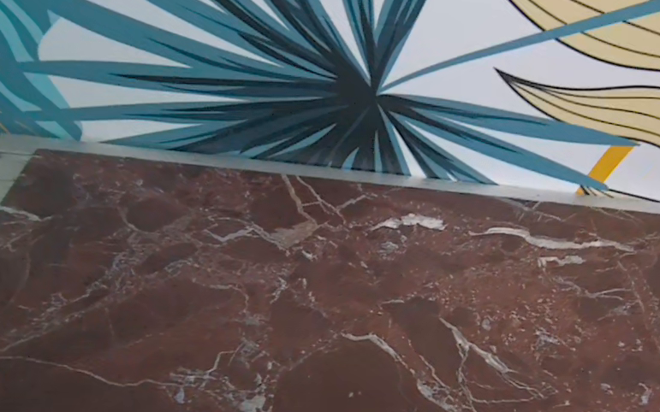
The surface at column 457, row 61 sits 17.5 in from the camera.
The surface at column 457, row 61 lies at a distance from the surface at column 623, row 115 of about 5.7 in.
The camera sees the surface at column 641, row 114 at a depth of 17.6 in.
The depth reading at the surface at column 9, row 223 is 17.1 in.
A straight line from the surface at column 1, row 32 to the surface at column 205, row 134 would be 5.7 in long.
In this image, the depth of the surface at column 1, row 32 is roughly 19.1 in.
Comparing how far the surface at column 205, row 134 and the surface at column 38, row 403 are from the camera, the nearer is the surface at column 38, row 403.
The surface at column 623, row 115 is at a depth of 17.7 in.
